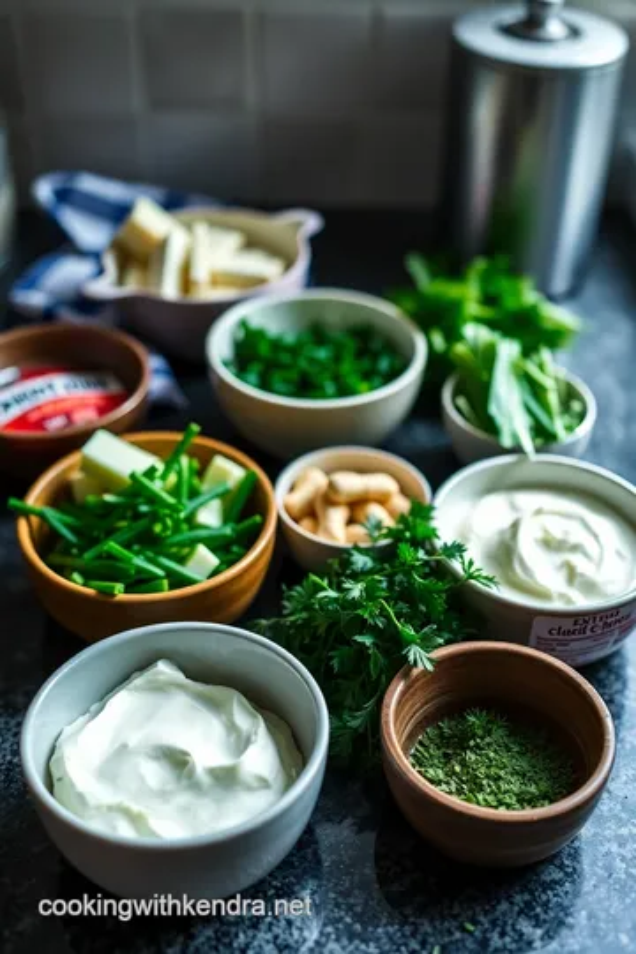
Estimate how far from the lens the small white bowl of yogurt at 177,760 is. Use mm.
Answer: 718
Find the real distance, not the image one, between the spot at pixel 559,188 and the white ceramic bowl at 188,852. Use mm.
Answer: 516
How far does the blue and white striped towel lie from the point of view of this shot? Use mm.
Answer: 1048
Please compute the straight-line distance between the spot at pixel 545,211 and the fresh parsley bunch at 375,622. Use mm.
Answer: 371
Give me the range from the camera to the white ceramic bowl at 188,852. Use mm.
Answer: 666
